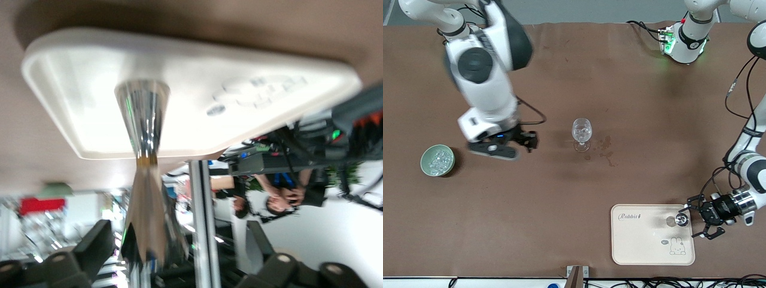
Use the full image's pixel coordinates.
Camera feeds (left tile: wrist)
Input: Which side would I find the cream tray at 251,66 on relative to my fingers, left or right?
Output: right
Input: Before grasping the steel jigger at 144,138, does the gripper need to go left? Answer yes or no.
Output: yes
